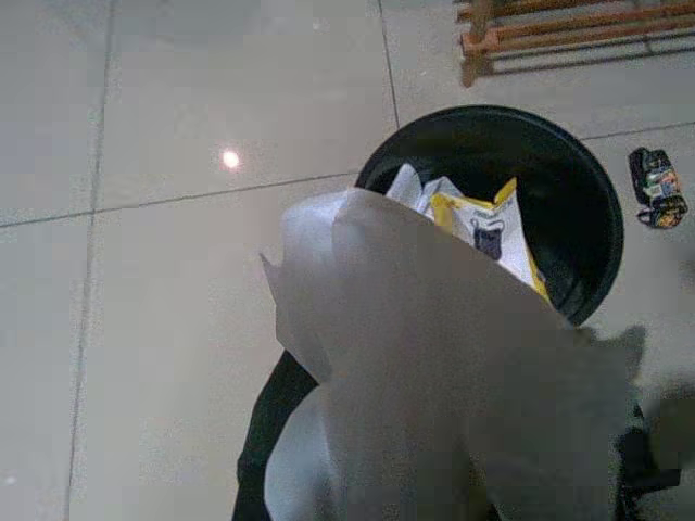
farther of the spot at pixel (10, 217) and the spot at pixel (28, 456): the spot at pixel (10, 217)
3D dist the spot at pixel (130, 224) to the spot at pixel (670, 426): 86.7 cm
the spot at pixel (670, 426) depth: 57.8 cm
distance from camera to the spot at pixel (521, 54): 74.2 cm
